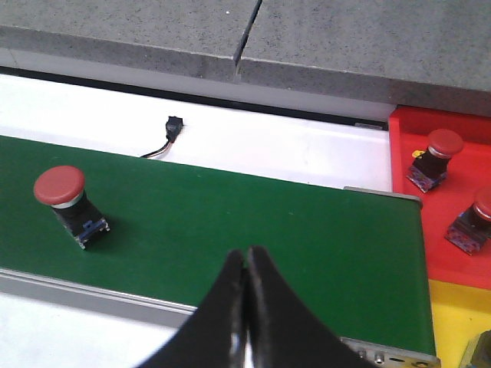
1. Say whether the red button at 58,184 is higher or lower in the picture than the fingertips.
higher
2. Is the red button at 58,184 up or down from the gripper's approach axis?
down
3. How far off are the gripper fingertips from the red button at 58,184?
233 millimeters
